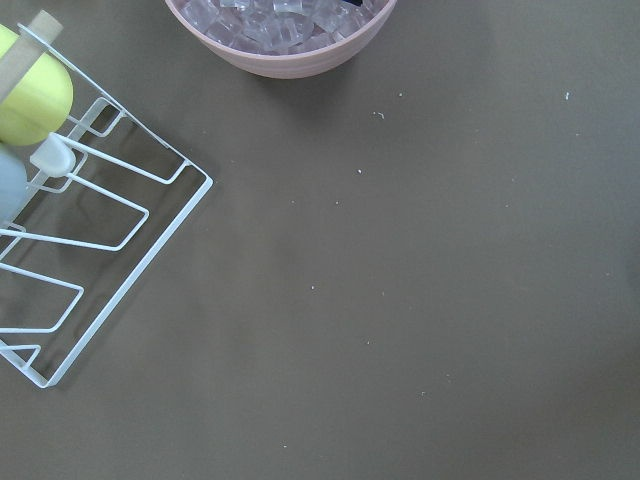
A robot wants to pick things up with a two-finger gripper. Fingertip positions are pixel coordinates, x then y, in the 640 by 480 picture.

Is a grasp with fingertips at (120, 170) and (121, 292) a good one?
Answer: No

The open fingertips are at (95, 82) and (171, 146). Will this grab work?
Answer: No

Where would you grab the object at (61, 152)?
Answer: [[68, 198], [89, 134]]

